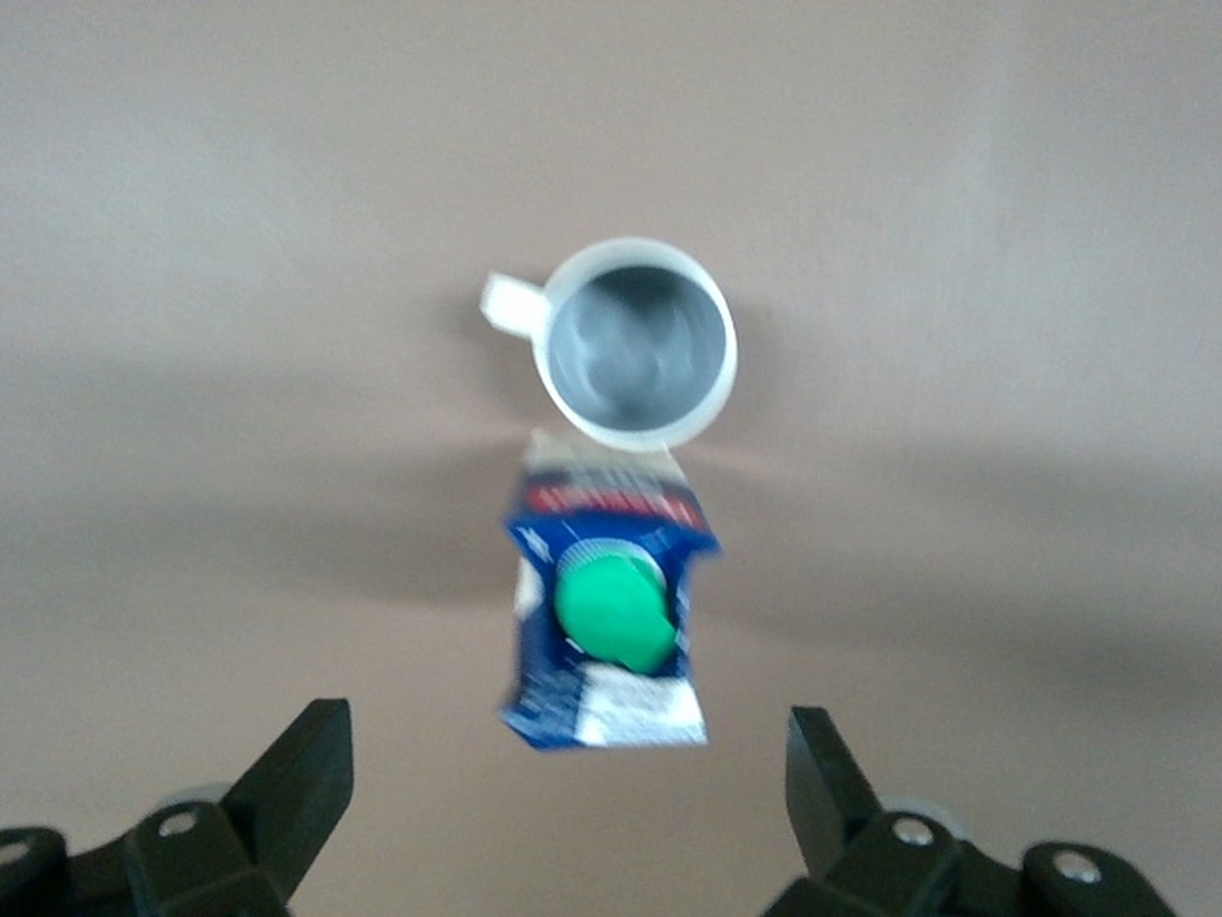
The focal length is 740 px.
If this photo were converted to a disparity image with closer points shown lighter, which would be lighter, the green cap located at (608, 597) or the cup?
the green cap

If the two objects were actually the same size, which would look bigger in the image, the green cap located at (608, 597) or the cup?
the green cap

